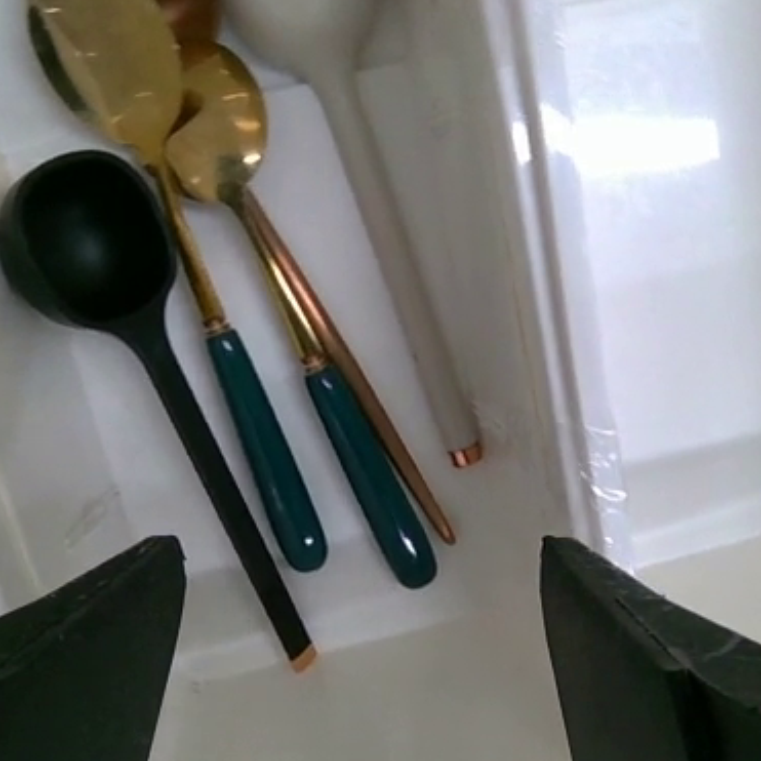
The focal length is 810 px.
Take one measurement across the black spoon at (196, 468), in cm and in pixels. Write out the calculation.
Real size ≈ 17.5 cm
Endpoints: (45, 165), (297, 670)
Size in the image = √((297 - 45)² + (670 - 165)²) = 564 px
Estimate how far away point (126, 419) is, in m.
0.258
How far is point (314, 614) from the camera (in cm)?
28.3
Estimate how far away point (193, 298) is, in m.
0.247
